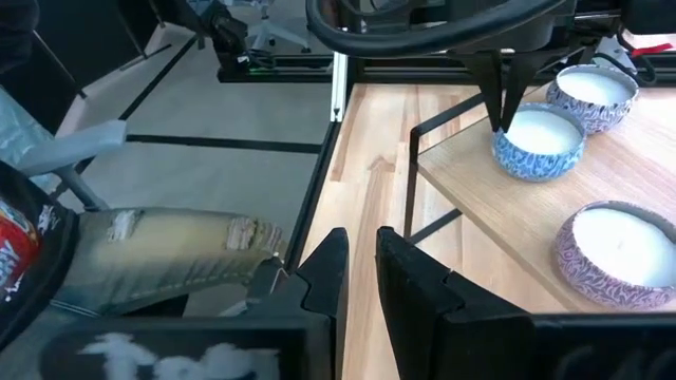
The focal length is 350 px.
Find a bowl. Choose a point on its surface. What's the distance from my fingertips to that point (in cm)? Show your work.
Where the fingertips would meet: pixel (370, 247), depth: about 10.9 cm
Bowl: pixel (593, 89), depth: about 28.2 cm
Forward = object depth - fingertip depth = 28.2 - 10.9 = 17.3 cm
Right of the fingertips: about 20.1 cm
Down from the fingertips: about -10.1 cm
Total distance = sqrt(forward^2 + right^2 + down^2) = sqrt(17.3^2 + 20.1^2 + (-10.1)^2) = 28.4 cm
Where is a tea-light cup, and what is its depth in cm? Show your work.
Position in the image: (539, 149)
Edge pixels: (512, 174), (567, 112)
Size in pixels = sqrt((567 - 512)^2 + (174 - 112)^2) = 83 px
Actual size: about 6.3 cm
Depth = focal length * actual size / size in pixels = 350 * 6.3 / 83 = 26.6 cm
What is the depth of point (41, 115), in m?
2.045
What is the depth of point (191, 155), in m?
1.830
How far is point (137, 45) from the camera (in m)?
2.649
